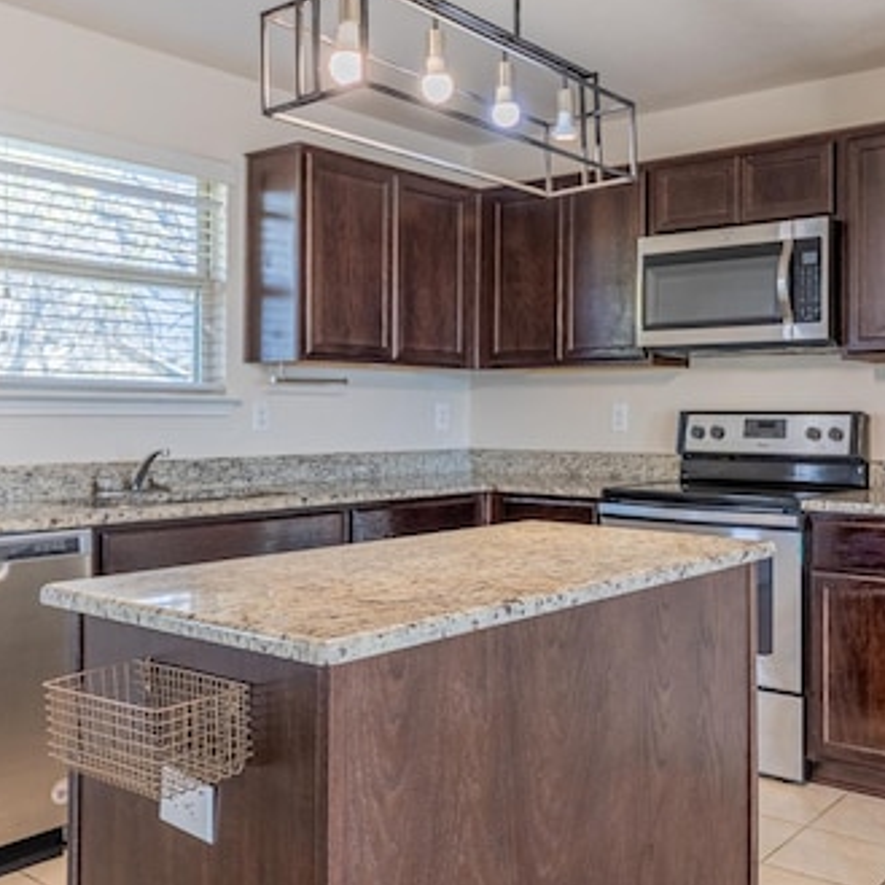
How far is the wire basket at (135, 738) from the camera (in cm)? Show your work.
Edges: (45, 728), (252, 728)
Physical size ≈ 28.9 cm
Apparent size = 252 − 45 = 207 px
Focal length ≈ 1050 px
Distance from the camera = focal length × physical size ÷ apparent size = 1050 × 28.9 ÷ 207 = 146.6 cm
